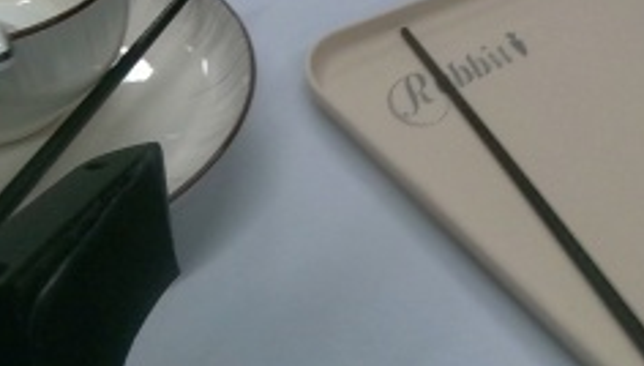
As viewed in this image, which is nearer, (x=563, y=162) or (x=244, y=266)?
(x=244, y=266)

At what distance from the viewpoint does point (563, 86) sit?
0.292 meters

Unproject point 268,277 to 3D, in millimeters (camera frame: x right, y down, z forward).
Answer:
(-18, 32, 213)

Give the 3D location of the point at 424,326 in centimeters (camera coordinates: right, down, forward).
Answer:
(3.6, 4.9, 20.6)

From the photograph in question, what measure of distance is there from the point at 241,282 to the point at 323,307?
1.16 inches

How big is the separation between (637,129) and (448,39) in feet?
0.345

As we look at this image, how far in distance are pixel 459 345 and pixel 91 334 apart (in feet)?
0.505

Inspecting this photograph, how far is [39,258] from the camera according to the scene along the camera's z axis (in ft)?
0.215

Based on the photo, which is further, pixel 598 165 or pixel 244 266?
pixel 598 165

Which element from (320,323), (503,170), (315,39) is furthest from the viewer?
(315,39)

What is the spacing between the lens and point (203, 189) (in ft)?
0.769

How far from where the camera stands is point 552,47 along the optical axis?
313 millimetres

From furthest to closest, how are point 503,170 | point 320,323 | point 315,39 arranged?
point 315,39 → point 503,170 → point 320,323

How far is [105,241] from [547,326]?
17.3 cm

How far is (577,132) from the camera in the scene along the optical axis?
272 millimetres

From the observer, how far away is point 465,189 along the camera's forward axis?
24.3 cm

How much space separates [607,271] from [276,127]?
0.147 m

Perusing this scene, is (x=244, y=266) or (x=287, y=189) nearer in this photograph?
(x=244, y=266)

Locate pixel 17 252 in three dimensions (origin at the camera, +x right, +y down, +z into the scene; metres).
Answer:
(-0.032, 0.007, 0.066)

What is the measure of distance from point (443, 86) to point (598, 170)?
0.082 meters

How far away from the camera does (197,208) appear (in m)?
0.229

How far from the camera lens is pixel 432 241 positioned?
0.750 feet

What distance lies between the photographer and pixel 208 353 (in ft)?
0.640
